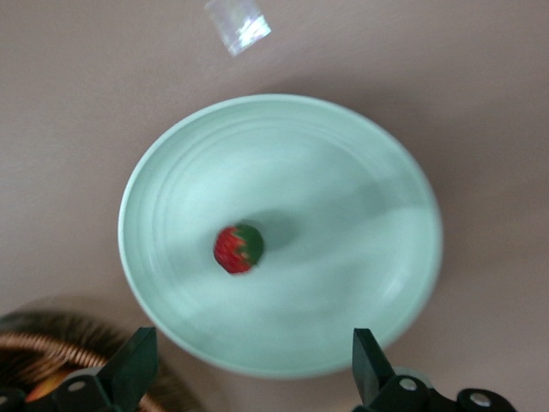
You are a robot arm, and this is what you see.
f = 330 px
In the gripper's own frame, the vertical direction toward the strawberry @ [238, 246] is up.
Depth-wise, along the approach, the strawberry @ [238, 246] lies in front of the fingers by 0.042 m.
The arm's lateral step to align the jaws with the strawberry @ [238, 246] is 0.013 m left.
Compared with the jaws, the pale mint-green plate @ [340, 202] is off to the right.
